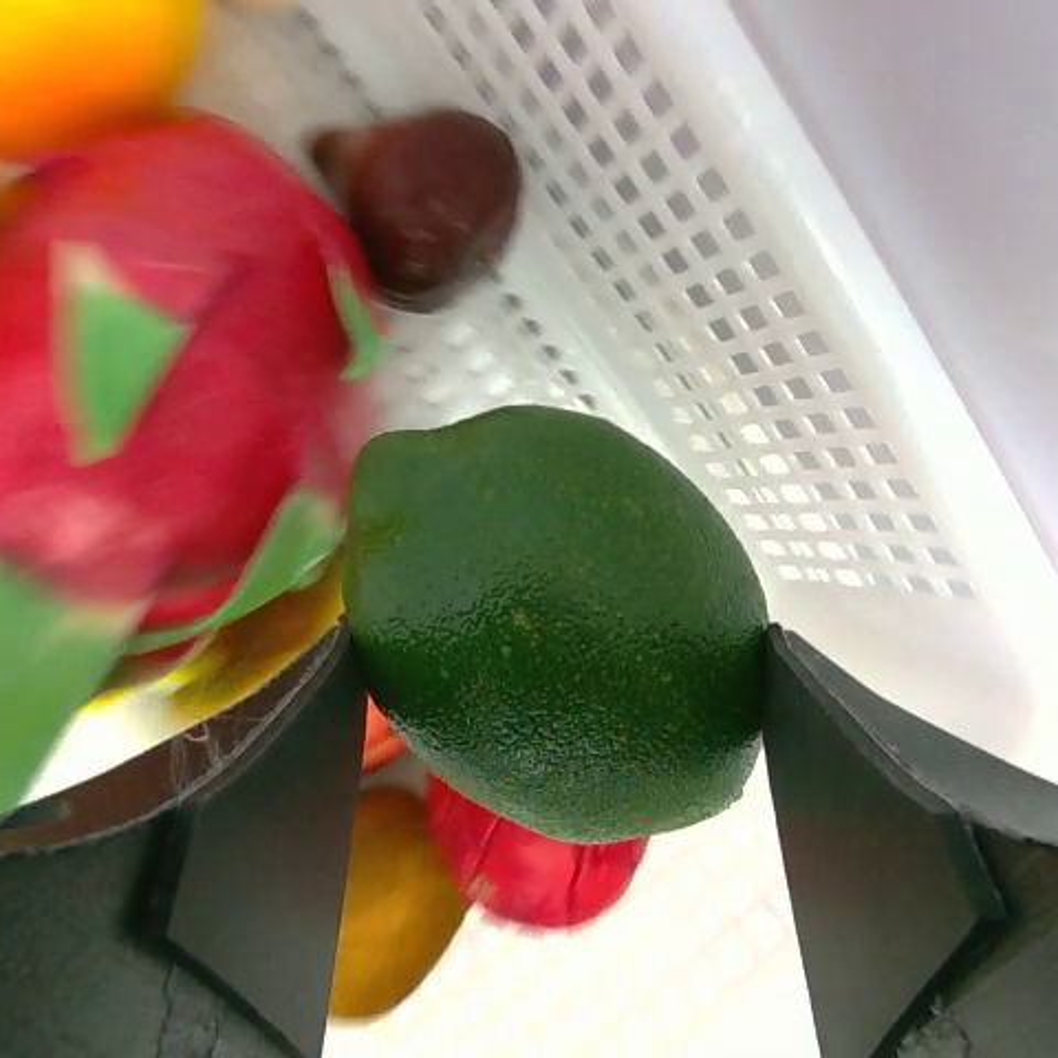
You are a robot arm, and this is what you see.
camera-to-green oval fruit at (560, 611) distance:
12.1 centimetres.
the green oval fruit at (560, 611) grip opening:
6.4 centimetres.
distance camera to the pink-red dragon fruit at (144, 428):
15.2 centimetres.
